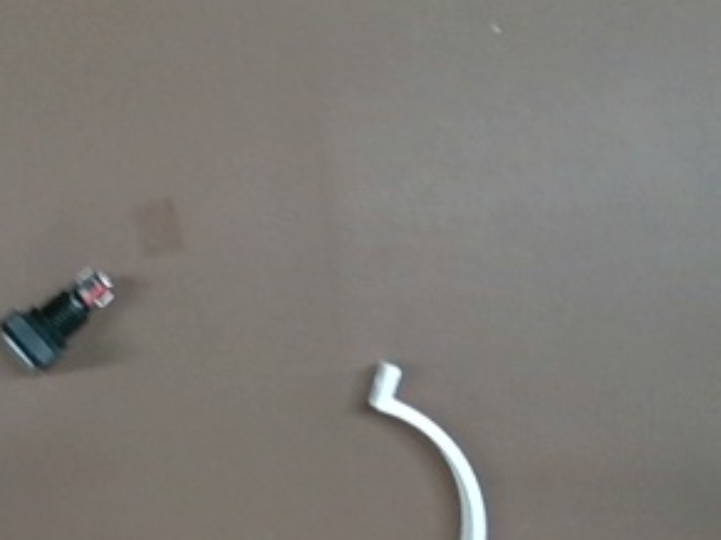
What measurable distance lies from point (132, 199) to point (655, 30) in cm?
30.1

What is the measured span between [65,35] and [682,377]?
1.297 feet

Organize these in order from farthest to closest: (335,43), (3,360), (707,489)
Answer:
(707,489) → (335,43) → (3,360)

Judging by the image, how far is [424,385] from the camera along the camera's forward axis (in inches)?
21.81

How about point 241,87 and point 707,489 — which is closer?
point 241,87

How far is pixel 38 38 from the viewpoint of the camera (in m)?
0.52

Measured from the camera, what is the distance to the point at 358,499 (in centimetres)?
54.7

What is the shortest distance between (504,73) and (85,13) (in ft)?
0.76

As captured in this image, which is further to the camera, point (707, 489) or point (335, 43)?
point (707, 489)

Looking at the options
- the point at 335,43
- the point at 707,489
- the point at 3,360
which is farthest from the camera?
the point at 707,489

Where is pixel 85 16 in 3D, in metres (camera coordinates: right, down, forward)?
(-0.149, -0.137, 0.522)

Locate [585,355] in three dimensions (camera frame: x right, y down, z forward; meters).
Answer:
(0.125, 0.050, 0.571)

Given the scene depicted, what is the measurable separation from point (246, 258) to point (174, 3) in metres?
0.14

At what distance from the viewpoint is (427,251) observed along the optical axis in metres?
0.56

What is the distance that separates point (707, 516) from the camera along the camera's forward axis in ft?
1.92

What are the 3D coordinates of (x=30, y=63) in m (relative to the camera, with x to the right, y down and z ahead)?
(-0.179, -0.113, 0.517)

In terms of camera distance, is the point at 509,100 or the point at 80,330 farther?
the point at 509,100

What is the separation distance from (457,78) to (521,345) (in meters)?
0.15

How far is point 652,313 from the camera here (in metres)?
0.58

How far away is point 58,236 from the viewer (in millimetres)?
518

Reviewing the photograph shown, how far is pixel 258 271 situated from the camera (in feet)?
1.76

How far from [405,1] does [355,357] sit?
195mm

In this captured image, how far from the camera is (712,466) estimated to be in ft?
1.92
